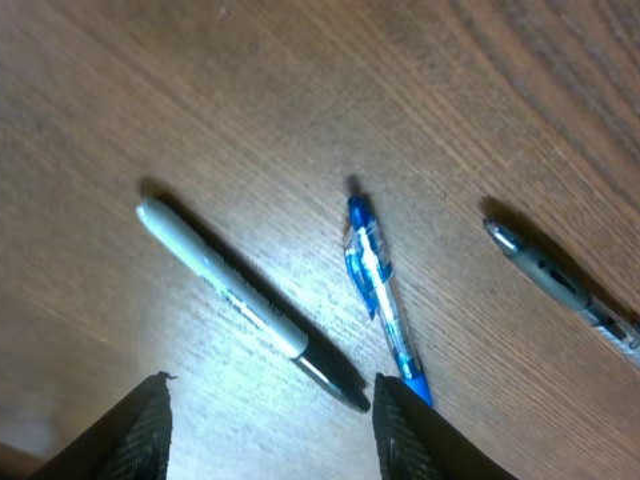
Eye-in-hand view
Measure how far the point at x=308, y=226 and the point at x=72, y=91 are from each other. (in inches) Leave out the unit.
3.6

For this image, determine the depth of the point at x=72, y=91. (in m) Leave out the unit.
0.130

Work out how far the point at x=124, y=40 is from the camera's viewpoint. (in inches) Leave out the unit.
4.9

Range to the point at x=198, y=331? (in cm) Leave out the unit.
18.3

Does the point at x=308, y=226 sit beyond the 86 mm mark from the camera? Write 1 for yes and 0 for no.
1

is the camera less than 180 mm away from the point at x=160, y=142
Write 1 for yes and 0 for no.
1

